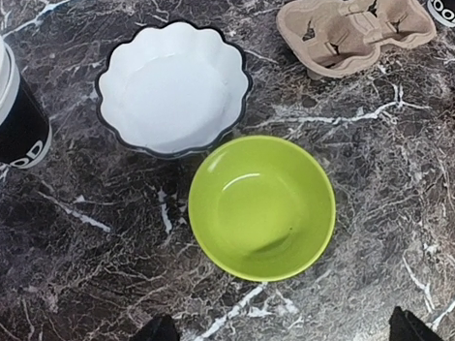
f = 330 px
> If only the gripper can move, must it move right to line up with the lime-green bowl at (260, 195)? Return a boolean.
false
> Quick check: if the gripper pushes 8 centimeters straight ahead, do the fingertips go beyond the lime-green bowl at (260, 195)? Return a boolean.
false
